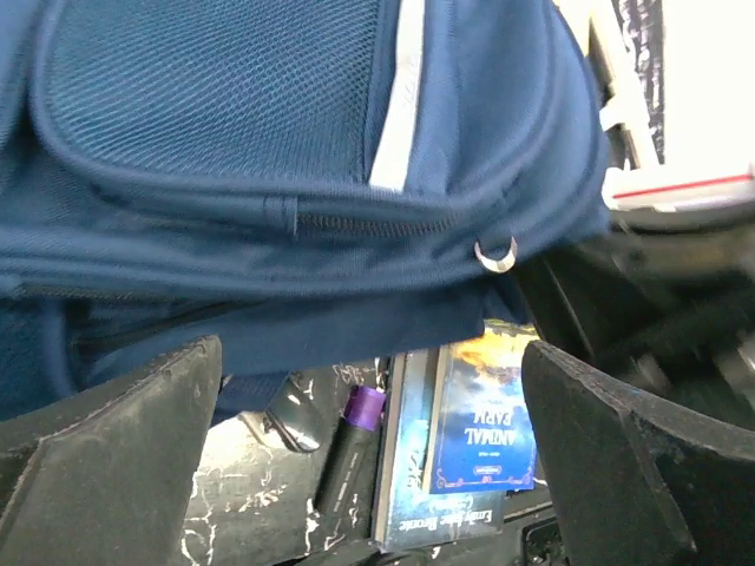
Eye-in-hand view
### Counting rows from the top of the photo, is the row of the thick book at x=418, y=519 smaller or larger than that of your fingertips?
The row number is larger for the thick book at x=418, y=519.

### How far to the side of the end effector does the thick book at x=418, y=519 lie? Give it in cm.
It's 3.8 cm right.

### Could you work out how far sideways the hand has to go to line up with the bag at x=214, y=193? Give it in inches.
Maybe 1.6 in left.

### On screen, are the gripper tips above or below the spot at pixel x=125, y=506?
In the image, the gripper tips are above the spot at pixel x=125, y=506.

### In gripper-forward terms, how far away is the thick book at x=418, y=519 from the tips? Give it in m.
About 0.045 m, forward only.

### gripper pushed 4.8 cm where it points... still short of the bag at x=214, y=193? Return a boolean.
False

